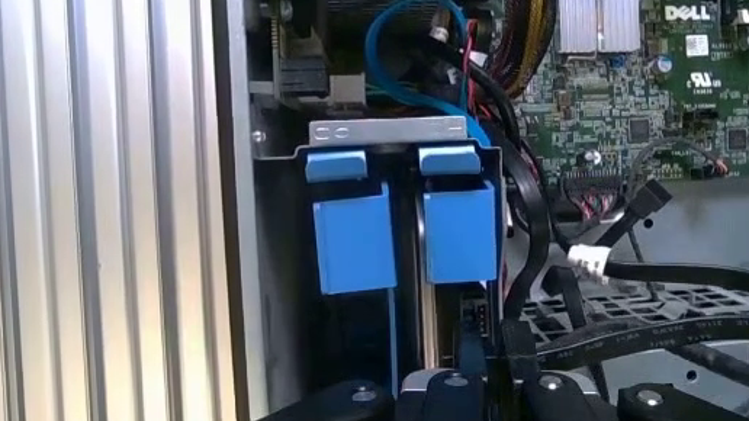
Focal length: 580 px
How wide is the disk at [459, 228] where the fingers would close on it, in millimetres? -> 19 mm or so.
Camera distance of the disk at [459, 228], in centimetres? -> About 16.2 cm.
